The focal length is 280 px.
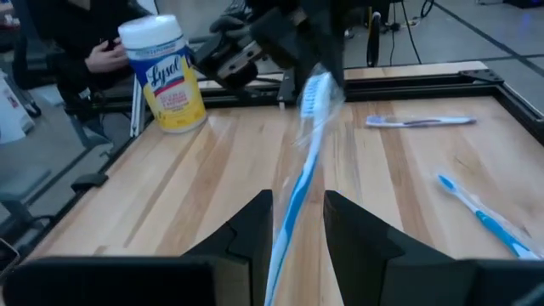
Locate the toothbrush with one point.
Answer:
[303,191]

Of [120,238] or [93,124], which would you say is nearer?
[120,238]

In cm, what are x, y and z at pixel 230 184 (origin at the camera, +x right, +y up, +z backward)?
(-6.5, -4.9, -43.6)

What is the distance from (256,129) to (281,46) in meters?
0.354

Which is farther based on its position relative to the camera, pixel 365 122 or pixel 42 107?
pixel 42 107

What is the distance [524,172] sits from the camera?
37.5 centimetres

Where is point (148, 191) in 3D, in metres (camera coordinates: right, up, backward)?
(-0.203, -0.062, -0.450)

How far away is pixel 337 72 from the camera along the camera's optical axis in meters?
0.185

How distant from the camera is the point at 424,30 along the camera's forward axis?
335.7 cm

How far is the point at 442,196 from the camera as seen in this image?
0.361 metres

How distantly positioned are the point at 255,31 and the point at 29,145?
2982 mm

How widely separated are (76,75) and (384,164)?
73.7cm

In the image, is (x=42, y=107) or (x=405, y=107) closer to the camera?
(x=405, y=107)

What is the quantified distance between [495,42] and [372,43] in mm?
2370

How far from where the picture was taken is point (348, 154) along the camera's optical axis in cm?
45.7

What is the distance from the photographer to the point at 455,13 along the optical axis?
3737 millimetres

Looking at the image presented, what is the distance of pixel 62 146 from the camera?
2.244 meters

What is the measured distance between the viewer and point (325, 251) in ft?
1.060
